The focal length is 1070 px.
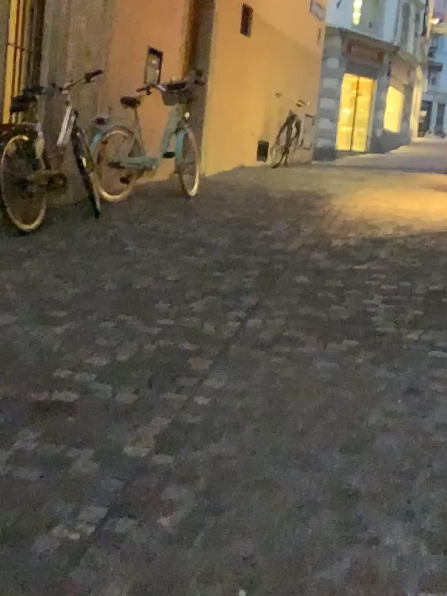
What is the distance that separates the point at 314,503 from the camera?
3.04 m

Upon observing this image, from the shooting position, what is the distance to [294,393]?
4.04 metres

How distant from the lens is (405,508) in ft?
9.92

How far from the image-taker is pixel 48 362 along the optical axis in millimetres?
4227
